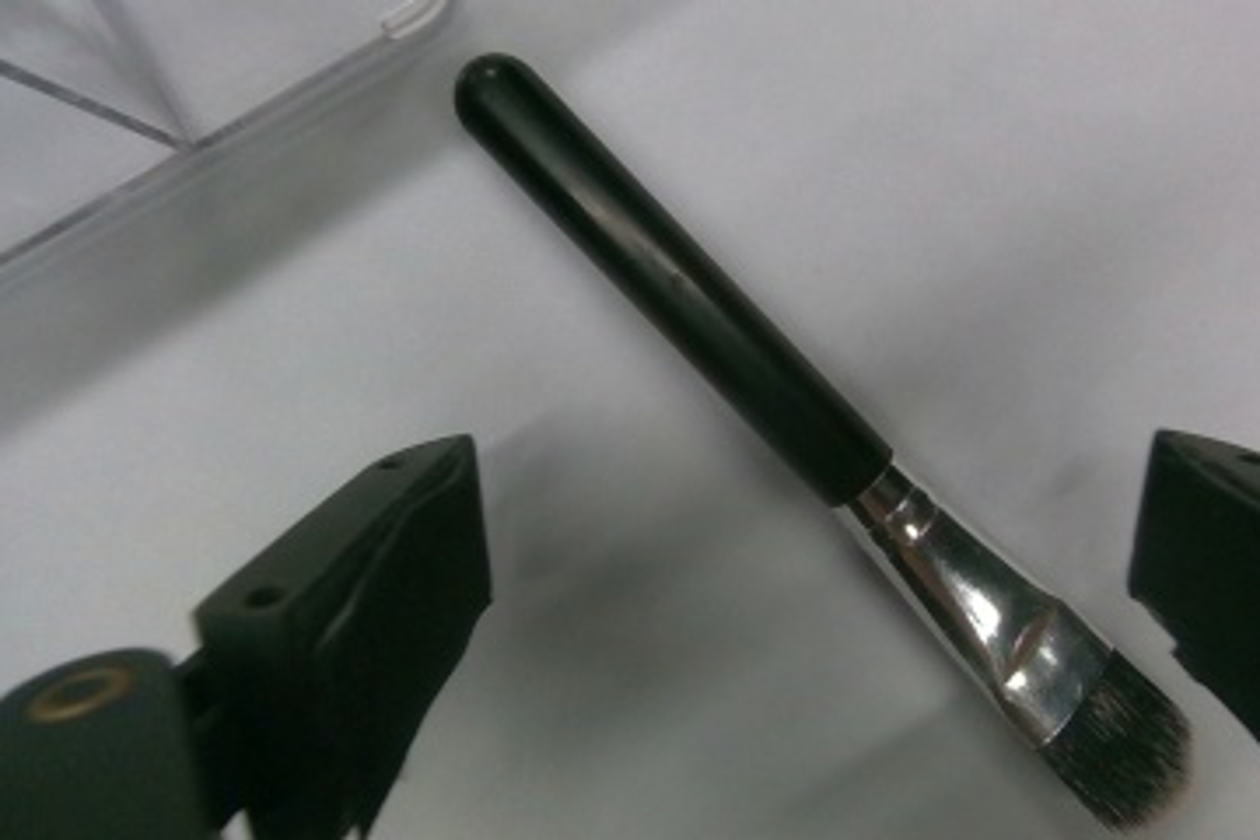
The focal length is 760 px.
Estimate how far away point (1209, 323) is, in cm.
11.3
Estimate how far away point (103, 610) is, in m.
0.107
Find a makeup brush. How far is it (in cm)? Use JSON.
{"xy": [1093, 715], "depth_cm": 10.7}
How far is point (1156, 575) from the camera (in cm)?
8.7
